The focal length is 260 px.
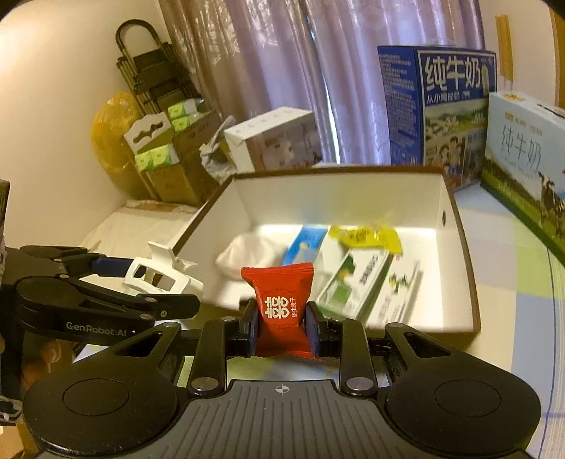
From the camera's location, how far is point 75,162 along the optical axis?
1.191 metres

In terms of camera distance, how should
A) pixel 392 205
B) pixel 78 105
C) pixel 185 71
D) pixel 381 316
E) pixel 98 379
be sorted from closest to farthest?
pixel 98 379
pixel 381 316
pixel 392 205
pixel 78 105
pixel 185 71

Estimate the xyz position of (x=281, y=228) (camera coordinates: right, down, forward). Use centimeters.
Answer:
(-0.2, -2.9, 48.9)

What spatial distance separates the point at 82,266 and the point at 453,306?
1.220 ft

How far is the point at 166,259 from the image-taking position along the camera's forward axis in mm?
214

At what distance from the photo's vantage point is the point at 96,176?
135.1 centimetres

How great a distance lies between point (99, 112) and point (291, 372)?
1708 millimetres

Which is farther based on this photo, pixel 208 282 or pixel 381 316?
pixel 208 282

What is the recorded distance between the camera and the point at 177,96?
62.78 inches

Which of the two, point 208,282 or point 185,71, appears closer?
point 208,282

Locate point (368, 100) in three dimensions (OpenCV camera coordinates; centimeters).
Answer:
(46.1, -77.2, 121.3)

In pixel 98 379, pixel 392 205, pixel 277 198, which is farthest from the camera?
pixel 277 198

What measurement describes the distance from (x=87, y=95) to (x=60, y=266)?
170.6cm

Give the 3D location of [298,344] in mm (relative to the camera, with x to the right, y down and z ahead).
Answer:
(8, 51, 129)

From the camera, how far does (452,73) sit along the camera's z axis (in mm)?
283

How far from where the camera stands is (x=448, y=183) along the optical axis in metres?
0.294

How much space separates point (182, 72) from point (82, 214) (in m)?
1.245

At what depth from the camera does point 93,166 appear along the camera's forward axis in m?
1.309

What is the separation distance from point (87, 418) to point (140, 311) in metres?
0.104

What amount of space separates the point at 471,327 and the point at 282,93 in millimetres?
1595

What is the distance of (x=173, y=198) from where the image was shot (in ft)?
4.244

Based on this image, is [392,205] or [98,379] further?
[392,205]

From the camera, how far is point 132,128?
3.995 feet
